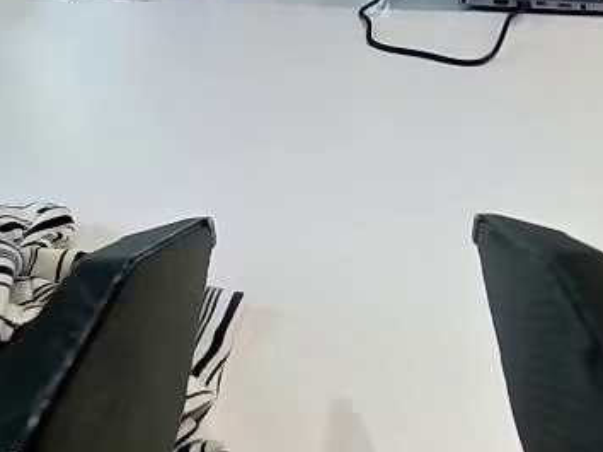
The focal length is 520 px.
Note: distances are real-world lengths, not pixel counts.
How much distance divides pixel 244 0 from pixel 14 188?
35.4 centimetres

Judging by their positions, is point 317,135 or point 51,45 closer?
point 317,135

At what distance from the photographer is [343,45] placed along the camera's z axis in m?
0.410

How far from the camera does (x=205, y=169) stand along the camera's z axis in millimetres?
272

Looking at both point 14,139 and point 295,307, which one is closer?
point 295,307

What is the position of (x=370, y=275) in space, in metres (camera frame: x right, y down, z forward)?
(0.027, 0.019, 0.197)

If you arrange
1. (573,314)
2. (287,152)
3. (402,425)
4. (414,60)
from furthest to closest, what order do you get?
(414,60) → (287,152) → (402,425) → (573,314)

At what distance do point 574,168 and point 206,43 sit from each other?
30.6 cm

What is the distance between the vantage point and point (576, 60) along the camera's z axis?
357 mm

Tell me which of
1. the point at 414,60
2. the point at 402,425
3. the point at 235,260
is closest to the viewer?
the point at 402,425

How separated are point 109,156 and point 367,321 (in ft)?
0.600

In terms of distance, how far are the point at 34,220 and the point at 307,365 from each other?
12.0 cm

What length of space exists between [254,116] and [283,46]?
0.126 m

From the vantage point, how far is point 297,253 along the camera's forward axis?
211 mm

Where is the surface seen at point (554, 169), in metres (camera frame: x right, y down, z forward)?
(0.127, -0.028, 0.249)

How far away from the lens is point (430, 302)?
0.602ft

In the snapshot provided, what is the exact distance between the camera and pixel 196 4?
53.2cm

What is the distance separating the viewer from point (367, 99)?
32.6cm

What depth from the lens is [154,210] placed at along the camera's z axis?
244 mm

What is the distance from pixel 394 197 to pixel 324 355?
96mm

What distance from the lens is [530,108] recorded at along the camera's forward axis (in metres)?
0.303

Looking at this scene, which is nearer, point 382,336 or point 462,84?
point 382,336

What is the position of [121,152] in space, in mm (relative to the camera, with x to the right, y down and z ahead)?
(-98, -41, 292)
